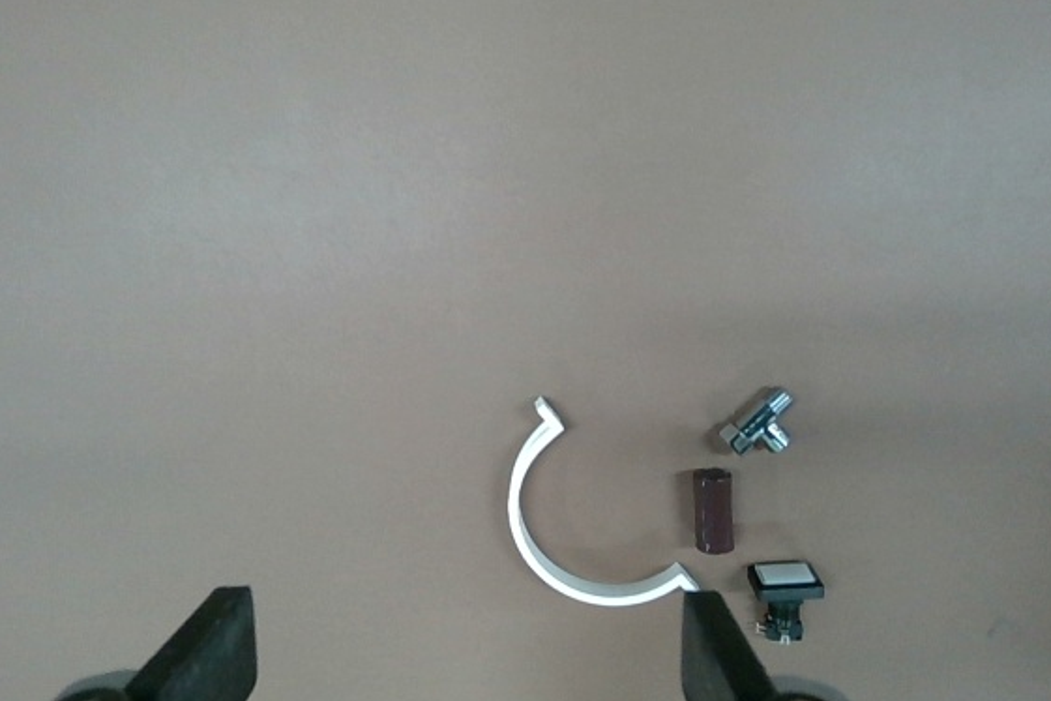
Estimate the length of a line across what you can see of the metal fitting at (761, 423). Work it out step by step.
Real size: about 4.0 cm
Edges: (749, 408), (782, 449)
Apparent size = sqrt((782 - 749)^2 + (449 - 408)^2) = 53 px
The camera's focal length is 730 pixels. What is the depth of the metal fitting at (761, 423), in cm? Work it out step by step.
Distance from the camera = focal length * real size / apparent size = 730 * 4.0 / 53 = 55.1 cm
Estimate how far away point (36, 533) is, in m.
0.61
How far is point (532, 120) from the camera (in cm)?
54.2
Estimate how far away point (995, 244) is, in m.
0.54
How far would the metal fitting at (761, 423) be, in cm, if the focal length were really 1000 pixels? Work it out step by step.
Distance from the camera = focal length * real size / apparent size = 1000 * 4.0 / 53 = 75.5 cm
